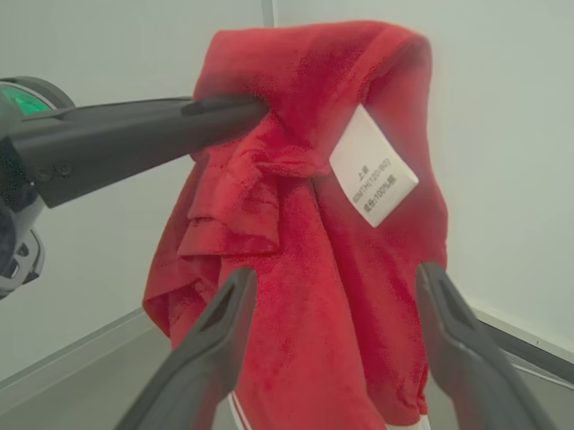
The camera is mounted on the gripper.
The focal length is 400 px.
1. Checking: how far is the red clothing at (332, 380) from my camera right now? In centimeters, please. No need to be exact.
12 cm
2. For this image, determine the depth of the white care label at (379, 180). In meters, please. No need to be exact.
0.12 m
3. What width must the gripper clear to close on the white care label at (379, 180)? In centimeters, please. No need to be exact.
3 cm
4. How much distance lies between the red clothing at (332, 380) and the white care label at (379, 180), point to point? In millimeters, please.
64 mm
